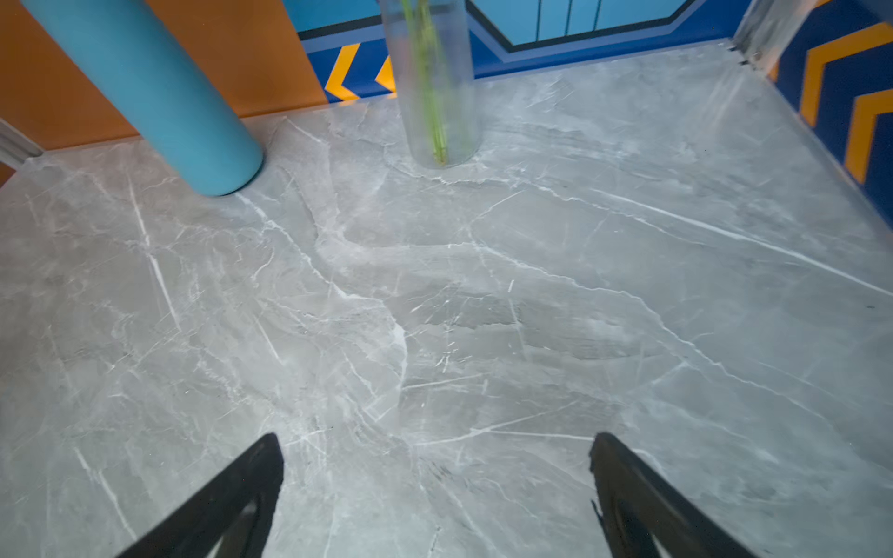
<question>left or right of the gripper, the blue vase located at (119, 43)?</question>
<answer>left</answer>
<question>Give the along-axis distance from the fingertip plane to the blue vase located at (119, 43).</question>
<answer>about 28.9 cm</answer>
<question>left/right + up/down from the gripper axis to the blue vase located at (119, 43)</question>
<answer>28.9 cm to the left; 13.2 cm up</answer>
